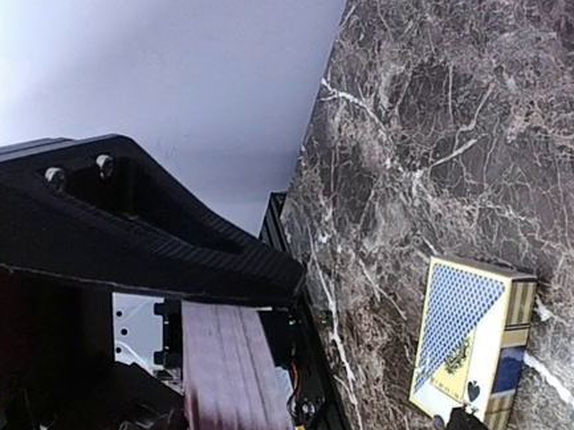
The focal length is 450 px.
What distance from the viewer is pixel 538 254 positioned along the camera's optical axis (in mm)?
194

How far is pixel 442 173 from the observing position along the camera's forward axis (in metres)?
0.275

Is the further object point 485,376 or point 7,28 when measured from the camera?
point 7,28

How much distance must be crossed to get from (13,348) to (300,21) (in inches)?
17.72

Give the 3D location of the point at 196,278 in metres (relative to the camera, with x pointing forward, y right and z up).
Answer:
(0.095, -0.019, -0.014)

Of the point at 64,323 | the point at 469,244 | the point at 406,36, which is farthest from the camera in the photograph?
the point at 406,36

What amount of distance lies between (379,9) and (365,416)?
1.131ft

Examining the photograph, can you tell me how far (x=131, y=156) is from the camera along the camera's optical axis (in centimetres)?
12.9

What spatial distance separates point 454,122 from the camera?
265 mm

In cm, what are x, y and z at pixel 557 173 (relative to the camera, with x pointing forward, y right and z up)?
(18.5, 12.6, 1.9)

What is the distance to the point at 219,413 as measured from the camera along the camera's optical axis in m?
0.066

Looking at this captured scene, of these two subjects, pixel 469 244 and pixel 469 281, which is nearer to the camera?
pixel 469 281

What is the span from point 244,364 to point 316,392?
0.366 metres

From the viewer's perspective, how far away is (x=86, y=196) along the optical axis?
0.114 metres

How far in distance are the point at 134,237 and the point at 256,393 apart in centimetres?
4.3

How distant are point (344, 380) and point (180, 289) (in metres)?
0.325

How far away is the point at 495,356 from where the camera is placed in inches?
7.50

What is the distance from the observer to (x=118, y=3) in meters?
0.421

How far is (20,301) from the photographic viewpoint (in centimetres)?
11.1

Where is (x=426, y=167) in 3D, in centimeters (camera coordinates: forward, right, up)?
(29.1, 9.2, 3.2)

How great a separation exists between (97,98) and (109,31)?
3.16 inches

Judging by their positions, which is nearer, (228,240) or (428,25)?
(228,240)

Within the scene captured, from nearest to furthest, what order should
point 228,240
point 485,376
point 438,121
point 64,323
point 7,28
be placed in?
point 228,240, point 64,323, point 485,376, point 438,121, point 7,28
